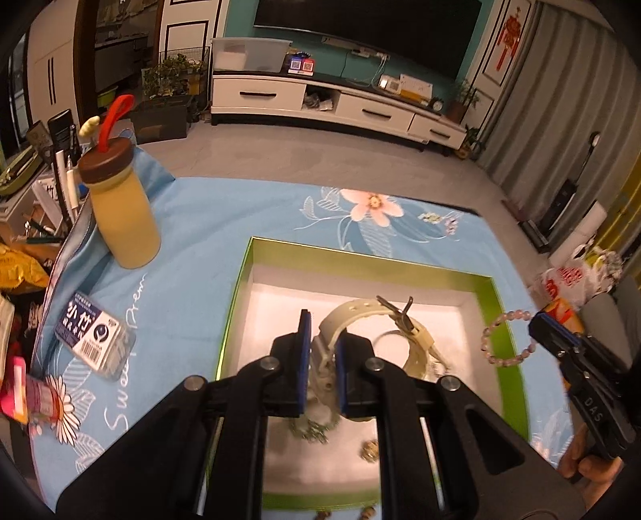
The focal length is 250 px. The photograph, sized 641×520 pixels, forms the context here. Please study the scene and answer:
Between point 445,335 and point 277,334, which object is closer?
point 277,334

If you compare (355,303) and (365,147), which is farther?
(365,147)

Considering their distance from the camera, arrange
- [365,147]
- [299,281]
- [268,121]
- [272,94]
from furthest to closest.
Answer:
[365,147] → [268,121] → [272,94] → [299,281]

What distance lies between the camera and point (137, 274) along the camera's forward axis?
0.749 ft

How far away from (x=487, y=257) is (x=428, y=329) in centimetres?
24.5

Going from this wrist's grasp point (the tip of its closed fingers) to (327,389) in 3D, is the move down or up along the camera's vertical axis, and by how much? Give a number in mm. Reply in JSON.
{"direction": "down", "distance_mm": 26}

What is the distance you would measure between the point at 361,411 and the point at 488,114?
9.515 ft

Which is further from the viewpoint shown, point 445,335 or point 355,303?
point 445,335

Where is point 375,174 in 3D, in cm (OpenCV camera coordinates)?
(33.5, -48.4, 142.2)

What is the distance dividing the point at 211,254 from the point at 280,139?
139.7 cm

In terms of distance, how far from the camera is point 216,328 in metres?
0.219

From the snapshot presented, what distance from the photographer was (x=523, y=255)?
4.245 feet

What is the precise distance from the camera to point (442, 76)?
59.30 inches

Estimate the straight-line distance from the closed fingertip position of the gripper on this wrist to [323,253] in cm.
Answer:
9.3

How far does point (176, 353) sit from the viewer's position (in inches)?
7.50

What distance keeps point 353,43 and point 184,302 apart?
6.500 ft

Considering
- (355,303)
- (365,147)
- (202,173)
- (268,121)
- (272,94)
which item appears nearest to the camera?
(355,303)

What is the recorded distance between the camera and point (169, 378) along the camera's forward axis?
17.3cm

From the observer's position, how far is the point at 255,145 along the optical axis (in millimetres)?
1347

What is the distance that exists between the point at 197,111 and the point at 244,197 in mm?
1559

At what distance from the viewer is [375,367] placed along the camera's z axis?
73mm

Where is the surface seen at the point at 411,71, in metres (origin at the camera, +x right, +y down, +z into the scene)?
(0.749, -1.507, 1.518)

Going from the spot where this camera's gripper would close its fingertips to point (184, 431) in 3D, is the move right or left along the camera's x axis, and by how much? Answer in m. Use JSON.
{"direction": "left", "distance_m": 0.033}

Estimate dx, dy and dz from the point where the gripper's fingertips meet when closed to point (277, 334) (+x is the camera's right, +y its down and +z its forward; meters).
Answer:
(-0.041, 0.044, 0.099)

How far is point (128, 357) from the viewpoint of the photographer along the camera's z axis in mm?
170

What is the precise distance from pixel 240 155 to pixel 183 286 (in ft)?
3.938

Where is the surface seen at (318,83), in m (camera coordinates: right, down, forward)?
(-0.012, -1.108, 1.320)
